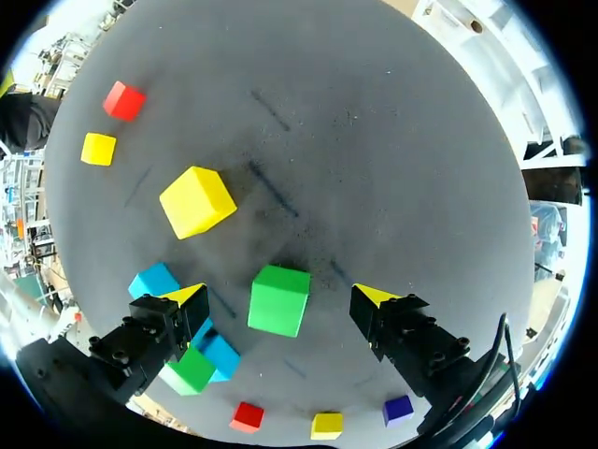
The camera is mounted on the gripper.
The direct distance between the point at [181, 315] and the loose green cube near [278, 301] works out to 0.050m.
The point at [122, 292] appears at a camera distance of 0.156m.
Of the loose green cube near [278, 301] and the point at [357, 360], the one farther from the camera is the point at [357, 360].
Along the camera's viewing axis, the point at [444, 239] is 0.108m out.
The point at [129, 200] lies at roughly 0.141m from the camera.
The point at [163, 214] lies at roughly 0.136m from the camera.
